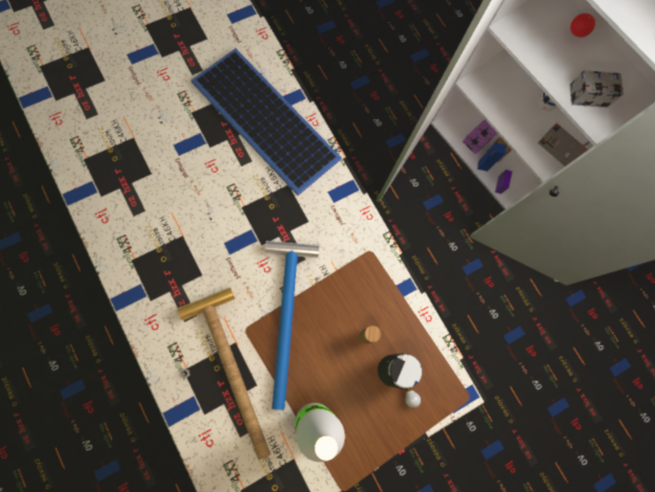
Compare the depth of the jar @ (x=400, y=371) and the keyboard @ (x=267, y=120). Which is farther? The keyboard
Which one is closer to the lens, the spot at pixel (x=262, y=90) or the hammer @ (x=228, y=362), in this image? The hammer @ (x=228, y=362)
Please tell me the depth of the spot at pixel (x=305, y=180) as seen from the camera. 105.8 centimeters
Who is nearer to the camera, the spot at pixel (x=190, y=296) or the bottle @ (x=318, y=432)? The bottle @ (x=318, y=432)
